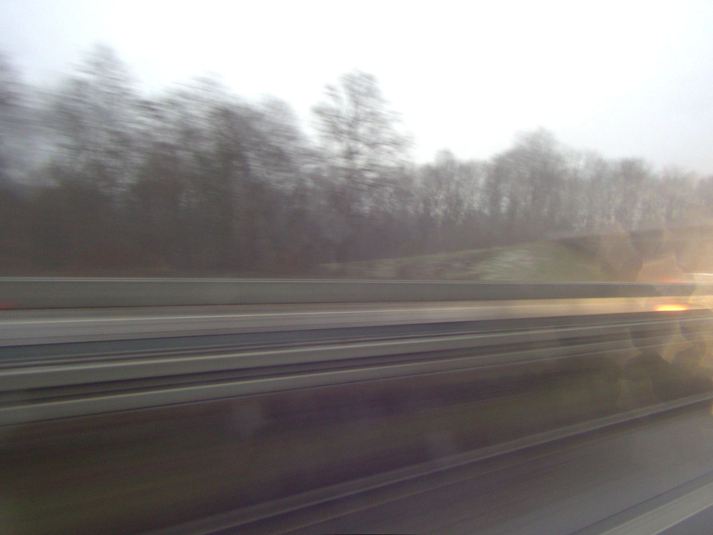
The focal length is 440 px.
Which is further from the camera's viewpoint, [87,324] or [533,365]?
[533,365]

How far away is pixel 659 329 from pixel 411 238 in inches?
2850

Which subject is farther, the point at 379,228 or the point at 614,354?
the point at 379,228

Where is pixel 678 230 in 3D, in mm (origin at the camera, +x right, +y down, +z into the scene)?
(29415, -3246, 38949)

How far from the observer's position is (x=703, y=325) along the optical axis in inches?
270

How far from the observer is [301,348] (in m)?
3.51

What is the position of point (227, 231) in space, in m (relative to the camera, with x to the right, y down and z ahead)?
(-9.79, -2.64, 33.84)

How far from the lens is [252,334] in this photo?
402cm

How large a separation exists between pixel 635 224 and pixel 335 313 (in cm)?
4643

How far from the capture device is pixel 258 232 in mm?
45960

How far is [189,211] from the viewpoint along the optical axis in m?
29.8

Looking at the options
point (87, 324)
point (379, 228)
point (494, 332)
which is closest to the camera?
point (87, 324)

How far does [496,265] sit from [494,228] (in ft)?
11.4

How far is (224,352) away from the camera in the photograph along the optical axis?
3.36 m

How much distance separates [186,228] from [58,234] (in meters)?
7.85

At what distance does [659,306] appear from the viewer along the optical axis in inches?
276

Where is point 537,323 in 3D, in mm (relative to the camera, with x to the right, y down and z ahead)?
(2234, 662, 5329)

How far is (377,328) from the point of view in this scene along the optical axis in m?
4.57

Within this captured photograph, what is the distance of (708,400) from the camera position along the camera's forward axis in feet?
16.4

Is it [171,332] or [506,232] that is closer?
[171,332]

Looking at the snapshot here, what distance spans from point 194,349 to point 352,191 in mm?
48698

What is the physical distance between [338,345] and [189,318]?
1.19 meters

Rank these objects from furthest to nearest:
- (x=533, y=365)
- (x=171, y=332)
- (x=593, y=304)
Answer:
1. (x=593, y=304)
2. (x=533, y=365)
3. (x=171, y=332)
